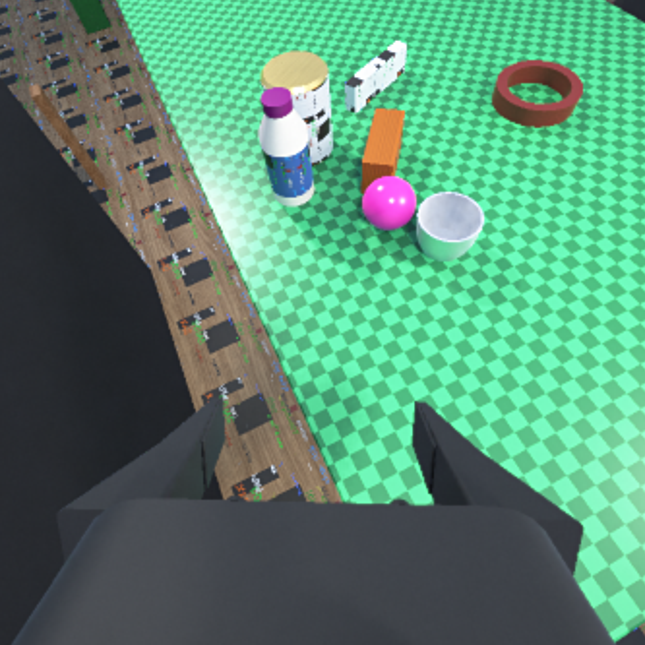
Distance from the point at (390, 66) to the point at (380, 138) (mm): 168 mm
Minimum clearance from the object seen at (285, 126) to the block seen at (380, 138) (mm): 57 mm
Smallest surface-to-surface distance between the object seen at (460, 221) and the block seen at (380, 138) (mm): 55 mm
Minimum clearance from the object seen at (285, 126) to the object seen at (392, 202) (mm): 67 mm
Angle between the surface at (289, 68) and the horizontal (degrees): 0 deg
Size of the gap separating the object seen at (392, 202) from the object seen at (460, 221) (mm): 8 mm
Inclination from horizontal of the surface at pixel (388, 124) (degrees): 0 deg
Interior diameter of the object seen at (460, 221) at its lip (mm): 58 mm
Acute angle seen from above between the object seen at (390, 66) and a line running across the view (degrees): 49 deg
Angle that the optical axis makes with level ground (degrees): 64 deg
